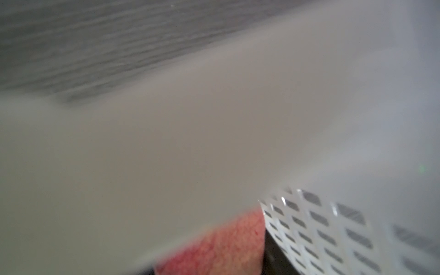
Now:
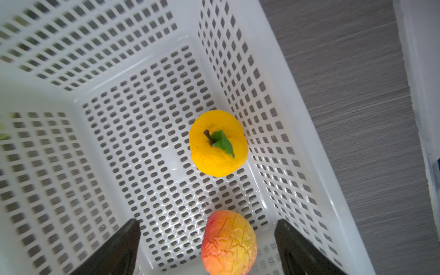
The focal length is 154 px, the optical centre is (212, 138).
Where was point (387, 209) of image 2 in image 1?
out of view
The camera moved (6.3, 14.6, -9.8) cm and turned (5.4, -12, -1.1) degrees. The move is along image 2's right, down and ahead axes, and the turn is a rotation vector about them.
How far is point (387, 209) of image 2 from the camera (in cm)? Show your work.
Match in image 1: out of view, so can't triangulate
Depth: about 19.9 cm
